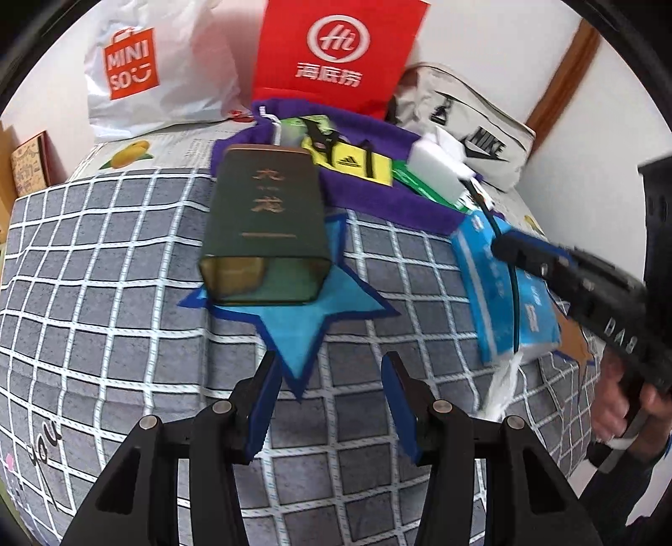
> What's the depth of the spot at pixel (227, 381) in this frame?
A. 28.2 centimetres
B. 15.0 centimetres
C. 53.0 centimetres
B
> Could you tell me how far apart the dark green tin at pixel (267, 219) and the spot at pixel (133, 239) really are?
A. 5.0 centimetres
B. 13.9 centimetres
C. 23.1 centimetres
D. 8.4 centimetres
B
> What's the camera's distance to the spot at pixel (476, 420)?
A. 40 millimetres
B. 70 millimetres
B
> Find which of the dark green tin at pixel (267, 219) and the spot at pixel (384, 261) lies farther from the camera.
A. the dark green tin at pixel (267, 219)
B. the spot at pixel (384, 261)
B
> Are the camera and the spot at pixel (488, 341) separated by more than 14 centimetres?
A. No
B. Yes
B
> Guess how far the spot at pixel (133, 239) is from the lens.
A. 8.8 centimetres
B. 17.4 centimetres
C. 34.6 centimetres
B
